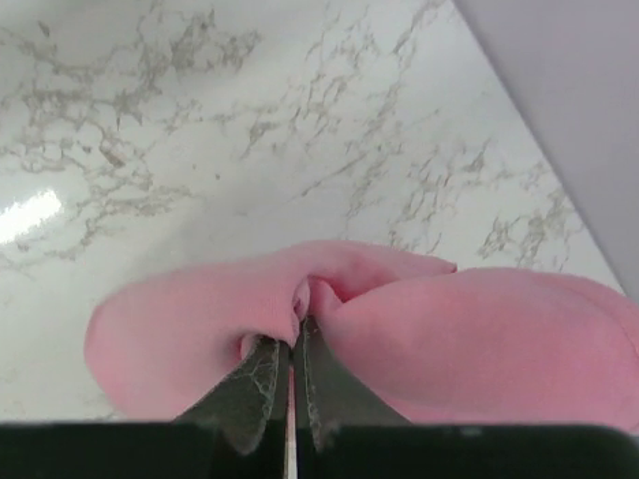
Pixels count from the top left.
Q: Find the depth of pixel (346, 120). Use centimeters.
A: 54 cm
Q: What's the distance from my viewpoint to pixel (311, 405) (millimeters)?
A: 84 mm
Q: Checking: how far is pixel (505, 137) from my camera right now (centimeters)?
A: 59 cm
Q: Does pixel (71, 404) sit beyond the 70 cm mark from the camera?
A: No
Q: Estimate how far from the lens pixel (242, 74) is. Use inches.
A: 20 in
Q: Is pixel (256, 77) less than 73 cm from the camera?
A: Yes
